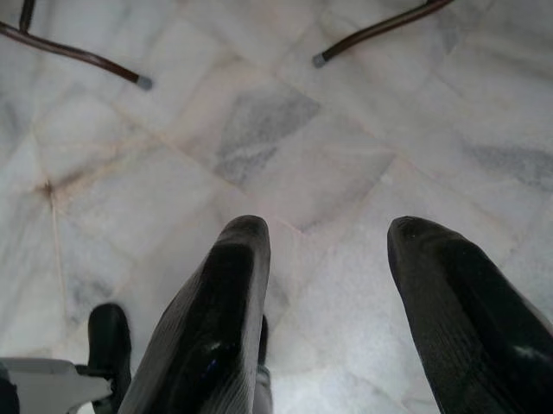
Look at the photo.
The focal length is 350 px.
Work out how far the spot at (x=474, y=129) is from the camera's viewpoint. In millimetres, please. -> Estimated at 714 mm.
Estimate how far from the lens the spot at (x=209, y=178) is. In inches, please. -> About 27.8 in.
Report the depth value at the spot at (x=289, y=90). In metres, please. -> Its depth is about 0.748 m.
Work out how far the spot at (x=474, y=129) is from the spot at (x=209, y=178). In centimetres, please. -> About 55.4 cm.
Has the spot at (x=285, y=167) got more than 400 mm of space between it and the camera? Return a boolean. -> True
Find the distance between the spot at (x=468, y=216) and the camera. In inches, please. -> It's about 26.2 in away.
